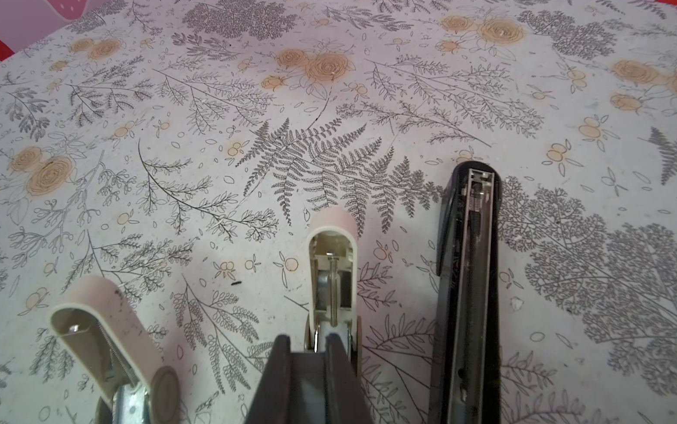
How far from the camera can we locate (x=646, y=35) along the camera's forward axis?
0.277 meters

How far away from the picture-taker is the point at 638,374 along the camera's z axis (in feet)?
0.524

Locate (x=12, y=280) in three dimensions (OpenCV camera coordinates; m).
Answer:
(-0.227, 0.045, 0.184)

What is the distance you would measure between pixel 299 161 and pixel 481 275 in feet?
0.458

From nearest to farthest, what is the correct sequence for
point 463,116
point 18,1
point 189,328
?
1. point 189,328
2. point 463,116
3. point 18,1

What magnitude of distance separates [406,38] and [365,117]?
115 millimetres

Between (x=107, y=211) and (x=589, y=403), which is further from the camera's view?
(x=107, y=211)

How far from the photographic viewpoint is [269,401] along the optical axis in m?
0.069

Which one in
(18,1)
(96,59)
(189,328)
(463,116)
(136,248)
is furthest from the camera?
(18,1)

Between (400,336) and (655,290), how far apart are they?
0.450ft

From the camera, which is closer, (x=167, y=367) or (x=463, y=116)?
(x=167, y=367)

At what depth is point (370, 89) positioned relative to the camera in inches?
10.25

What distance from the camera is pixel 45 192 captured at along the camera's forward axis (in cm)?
21.8

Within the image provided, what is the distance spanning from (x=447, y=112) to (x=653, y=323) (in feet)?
0.534

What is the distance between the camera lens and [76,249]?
0.194m

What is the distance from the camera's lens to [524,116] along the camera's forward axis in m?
0.238

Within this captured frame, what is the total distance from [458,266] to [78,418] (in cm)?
21.2

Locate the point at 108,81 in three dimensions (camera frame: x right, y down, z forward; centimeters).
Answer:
(-25.2, -13.4, 28.5)

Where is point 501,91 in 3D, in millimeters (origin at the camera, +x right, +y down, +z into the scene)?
(135, -96, 253)

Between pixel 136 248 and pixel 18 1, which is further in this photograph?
pixel 18 1

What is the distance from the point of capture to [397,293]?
0.583 ft

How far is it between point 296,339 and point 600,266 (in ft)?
0.573

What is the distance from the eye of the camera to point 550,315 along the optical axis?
172 mm
